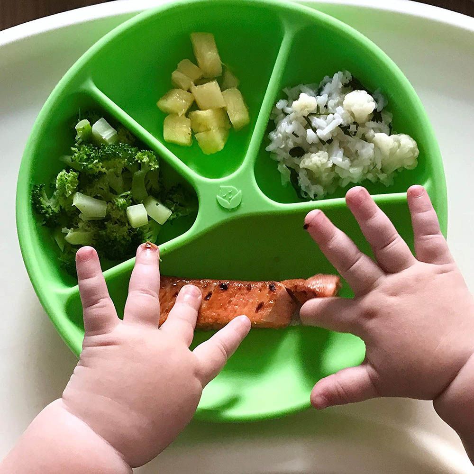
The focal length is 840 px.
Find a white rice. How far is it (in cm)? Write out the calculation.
Position in the image: (336, 137)
Endpoints: (275, 127), (417, 151)
Apparent span = √((417 − 275)² + (151 − 127)²) = 144 px
Physical span ≈ 6.2 cm
Distance = focal length × physical span ÷ apparent span = 840 × 6.2 ÷ 144 = 36.2 cm
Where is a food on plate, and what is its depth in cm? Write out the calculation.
Position in the image: (247, 299)
Endpoints: (160, 303), (337, 292)
Apparent span = √((337 − 160)² + (303 − 292)²) = 177 px
Physical span ≈ 7.6 cm
Distance = focal length × physical span ÷ apparent span = 840 × 7.6 ÷ 177 = 36.1 cm
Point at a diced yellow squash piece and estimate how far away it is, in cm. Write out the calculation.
Position in the image: (206, 54)
Endpoints: (198, 32), (215, 77)
Apparent span = √((215 − 198)² + (77 − 32)²) = 48 px
Physical span ≈ 2.1 cm
Distance = focal length × physical span ÷ apparent span = 840 × 2.1 ÷ 48 = 36.8 cm
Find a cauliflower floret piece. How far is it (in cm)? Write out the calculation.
Position in the image: (396, 151)
Endpoints: (372, 141), (417, 161)
Apparent span = √((417 − 372)² + (161 − 141)²) = 49 px
Physical span ≈ 2.1 cm
Distance = focal length × physical span ÷ apparent span = 840 × 2.1 ÷ 49 = 36.0 cm
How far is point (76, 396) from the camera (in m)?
0.31
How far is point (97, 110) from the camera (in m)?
0.37
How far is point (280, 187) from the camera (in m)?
0.38
